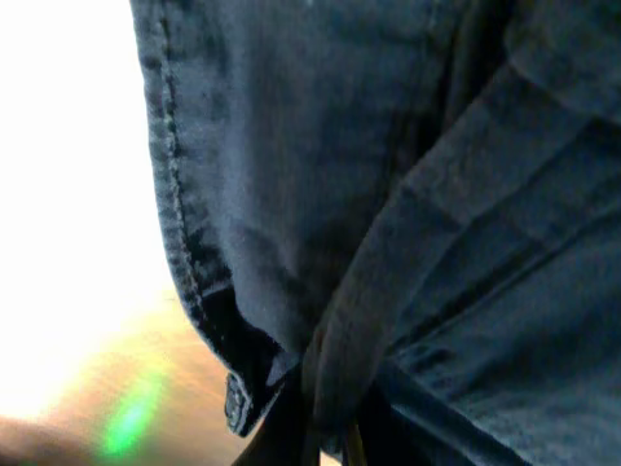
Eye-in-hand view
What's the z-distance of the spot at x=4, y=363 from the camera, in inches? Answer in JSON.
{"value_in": 5}
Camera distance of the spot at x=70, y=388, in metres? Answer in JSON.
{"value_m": 0.12}
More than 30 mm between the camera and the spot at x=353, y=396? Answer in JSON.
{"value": true}
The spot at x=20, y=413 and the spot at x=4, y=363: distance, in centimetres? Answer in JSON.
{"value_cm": 3}
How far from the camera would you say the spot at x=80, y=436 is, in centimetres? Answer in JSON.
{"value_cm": 14}
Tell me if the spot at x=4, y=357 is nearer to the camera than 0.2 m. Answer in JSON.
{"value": true}
